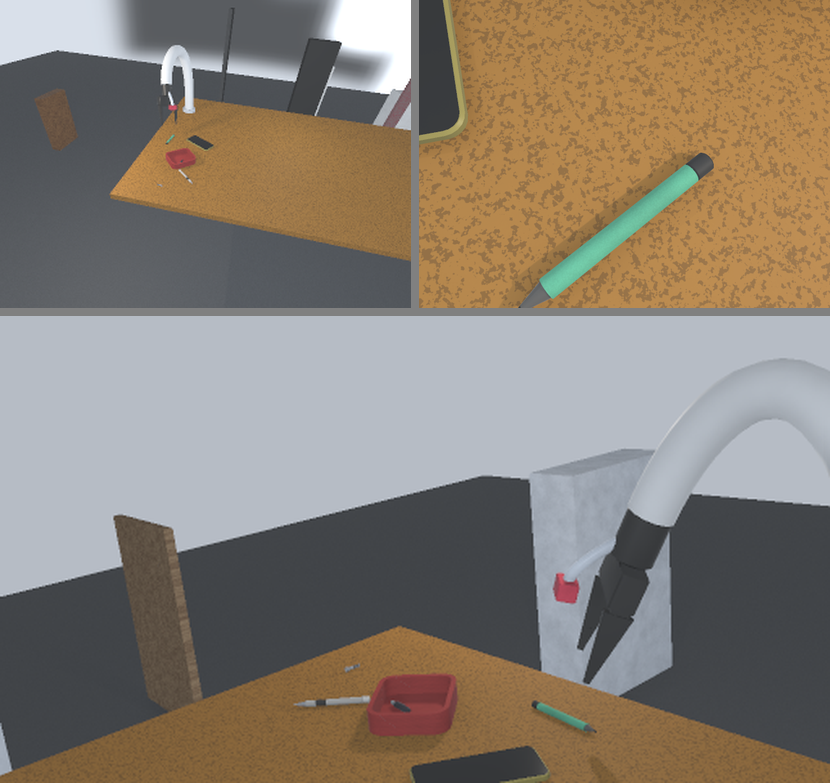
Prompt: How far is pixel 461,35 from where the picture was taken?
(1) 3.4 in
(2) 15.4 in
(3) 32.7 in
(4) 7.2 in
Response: (4) 7.2 in

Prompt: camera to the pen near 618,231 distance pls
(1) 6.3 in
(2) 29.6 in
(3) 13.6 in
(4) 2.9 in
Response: (1) 6.3 in

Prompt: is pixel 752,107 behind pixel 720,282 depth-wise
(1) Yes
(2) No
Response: (1) Yes

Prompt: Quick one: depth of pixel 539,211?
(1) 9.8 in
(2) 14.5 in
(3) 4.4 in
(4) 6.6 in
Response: (4) 6.6 in

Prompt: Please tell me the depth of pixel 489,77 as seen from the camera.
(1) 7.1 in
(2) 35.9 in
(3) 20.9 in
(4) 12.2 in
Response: (1) 7.1 in

